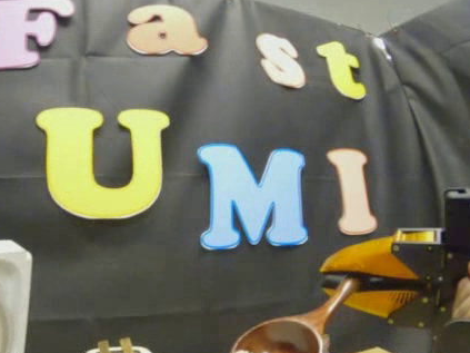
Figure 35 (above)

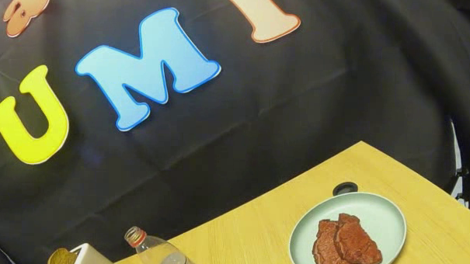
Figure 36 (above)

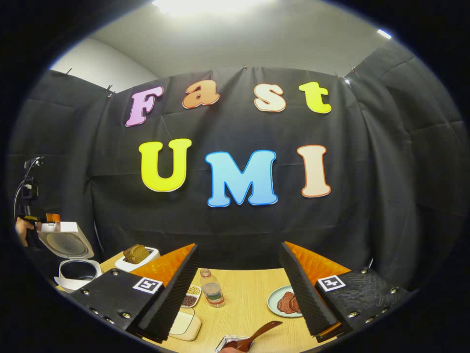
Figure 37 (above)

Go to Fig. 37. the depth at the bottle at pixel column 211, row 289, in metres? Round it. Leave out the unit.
0.35
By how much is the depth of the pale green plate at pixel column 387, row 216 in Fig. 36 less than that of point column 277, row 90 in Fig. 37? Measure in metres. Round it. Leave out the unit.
0.50
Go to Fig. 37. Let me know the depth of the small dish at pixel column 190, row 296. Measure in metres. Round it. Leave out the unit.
0.41
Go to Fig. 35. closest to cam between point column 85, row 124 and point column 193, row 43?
point column 85, row 124
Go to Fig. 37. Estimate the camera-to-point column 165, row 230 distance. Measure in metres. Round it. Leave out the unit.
0.77
